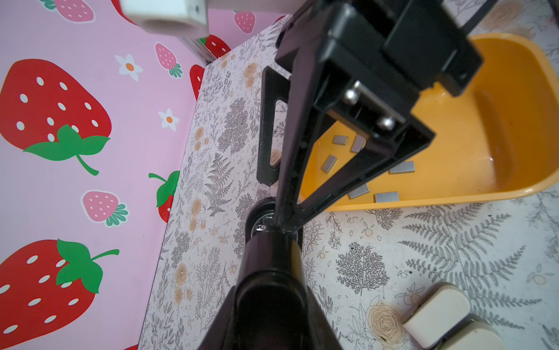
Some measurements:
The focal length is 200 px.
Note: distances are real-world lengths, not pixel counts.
the spot at (470, 78) to the spot at (464, 306) straight line: 7.6 in
the spot at (45, 179) to the spot at (150, 182) straight line: 7.7 in
the spot at (218, 135) to the spot at (156, 292) straight line: 15.9 in
the spot at (470, 78) z distance from camera: 3.0 in
the spot at (464, 306) camera range: 6.8 in
the spot at (218, 135) camera range: 20.8 in
which nearer the spot at (156, 292) vs the spot at (45, 179): The spot at (45, 179)
